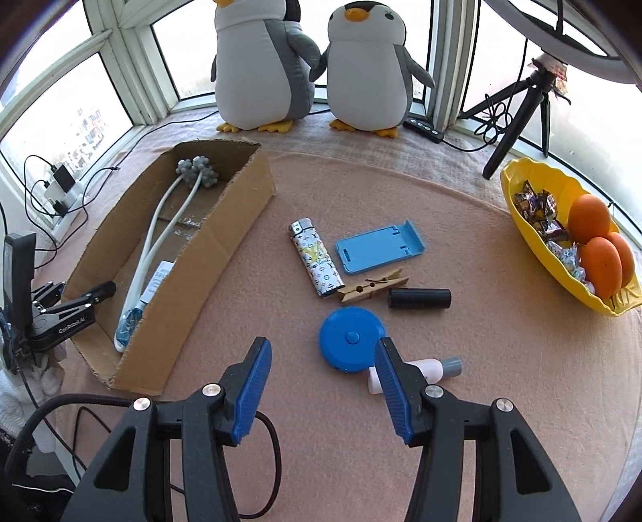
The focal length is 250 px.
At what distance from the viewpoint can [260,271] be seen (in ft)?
0.735

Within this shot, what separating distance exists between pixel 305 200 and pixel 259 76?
0.226m

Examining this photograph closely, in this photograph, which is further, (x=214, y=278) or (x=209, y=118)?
(x=209, y=118)

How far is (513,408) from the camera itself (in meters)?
0.058

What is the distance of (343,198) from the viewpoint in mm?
256

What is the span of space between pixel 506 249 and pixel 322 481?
279 mm

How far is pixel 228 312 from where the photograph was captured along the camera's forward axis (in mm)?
208

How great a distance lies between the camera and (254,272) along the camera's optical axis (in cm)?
22.4

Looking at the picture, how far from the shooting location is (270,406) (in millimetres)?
170

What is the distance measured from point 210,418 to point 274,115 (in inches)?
15.71

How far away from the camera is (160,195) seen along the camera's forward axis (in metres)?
0.272

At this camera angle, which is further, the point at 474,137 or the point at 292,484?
the point at 474,137

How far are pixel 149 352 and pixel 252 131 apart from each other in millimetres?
369

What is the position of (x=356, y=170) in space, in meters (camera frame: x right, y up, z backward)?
(0.042, 0.130, -0.277)

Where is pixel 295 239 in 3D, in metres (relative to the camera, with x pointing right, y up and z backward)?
(-0.025, 0.037, -0.227)

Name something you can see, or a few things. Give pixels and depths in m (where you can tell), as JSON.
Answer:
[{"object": "patterned lighter", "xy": [315, 259], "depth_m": 0.213}, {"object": "blue phone stand", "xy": [379, 247], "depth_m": 0.220}, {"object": "wooden clothespin", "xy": [373, 287], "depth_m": 0.195}, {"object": "box", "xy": [225, 241], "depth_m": 0.209}, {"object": "round blue tape measure", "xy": [351, 339], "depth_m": 0.176}, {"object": "black tripod", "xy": [518, 117]}]

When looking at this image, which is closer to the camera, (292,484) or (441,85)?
(292,484)

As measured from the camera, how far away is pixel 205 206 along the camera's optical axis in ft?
0.858
